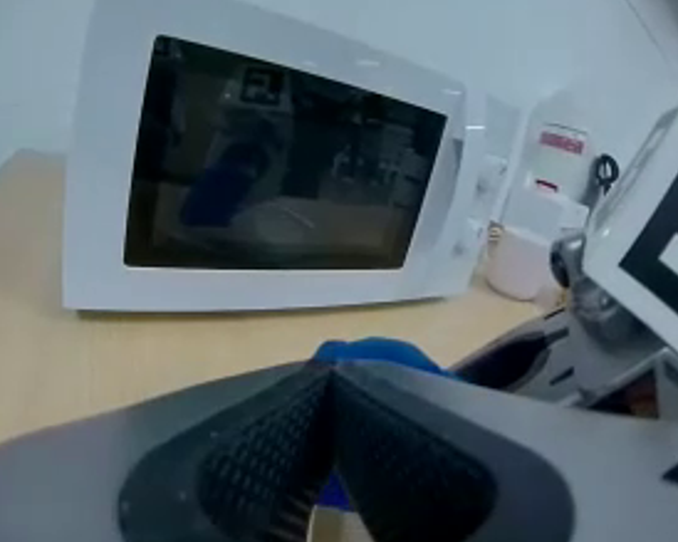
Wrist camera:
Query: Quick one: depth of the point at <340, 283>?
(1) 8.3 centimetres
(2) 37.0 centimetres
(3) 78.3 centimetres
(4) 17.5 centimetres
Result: 2
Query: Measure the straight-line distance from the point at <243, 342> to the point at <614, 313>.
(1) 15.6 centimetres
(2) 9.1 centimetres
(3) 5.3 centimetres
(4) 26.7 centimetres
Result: 4
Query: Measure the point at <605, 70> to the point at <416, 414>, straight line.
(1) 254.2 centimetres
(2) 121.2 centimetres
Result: 1
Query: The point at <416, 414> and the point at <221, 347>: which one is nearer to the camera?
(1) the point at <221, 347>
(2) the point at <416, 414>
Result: 2
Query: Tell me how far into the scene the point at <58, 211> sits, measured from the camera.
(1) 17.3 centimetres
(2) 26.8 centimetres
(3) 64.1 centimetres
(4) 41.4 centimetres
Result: 4
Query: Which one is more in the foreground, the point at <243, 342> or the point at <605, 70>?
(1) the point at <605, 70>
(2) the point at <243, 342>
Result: 2
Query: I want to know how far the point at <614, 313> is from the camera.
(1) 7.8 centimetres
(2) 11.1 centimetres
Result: 2
